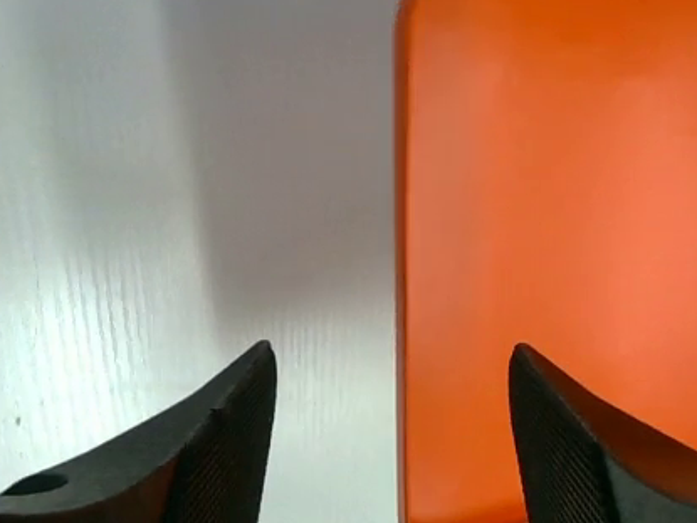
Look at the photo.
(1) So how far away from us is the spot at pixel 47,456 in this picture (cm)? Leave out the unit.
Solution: 24.6
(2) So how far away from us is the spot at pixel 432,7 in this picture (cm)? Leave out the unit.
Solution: 15.6
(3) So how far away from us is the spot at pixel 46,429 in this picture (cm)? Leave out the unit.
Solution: 24.4
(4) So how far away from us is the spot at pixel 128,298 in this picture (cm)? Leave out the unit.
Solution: 25.0
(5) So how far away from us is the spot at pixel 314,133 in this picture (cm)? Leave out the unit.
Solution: 27.7
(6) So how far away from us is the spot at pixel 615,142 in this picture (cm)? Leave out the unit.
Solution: 18.4
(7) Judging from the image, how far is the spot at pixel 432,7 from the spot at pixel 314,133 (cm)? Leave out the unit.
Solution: 12.6
